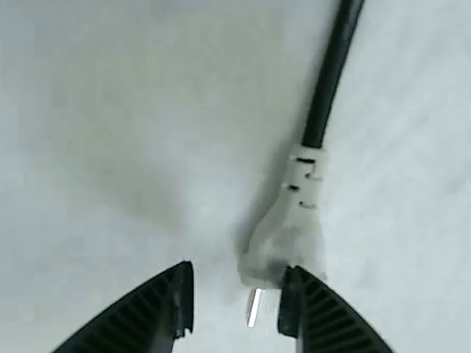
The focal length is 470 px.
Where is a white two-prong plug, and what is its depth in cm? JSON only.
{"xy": [289, 238], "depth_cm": 13.5}
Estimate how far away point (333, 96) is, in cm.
11.8
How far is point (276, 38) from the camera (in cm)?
11.3
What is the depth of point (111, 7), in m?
0.110
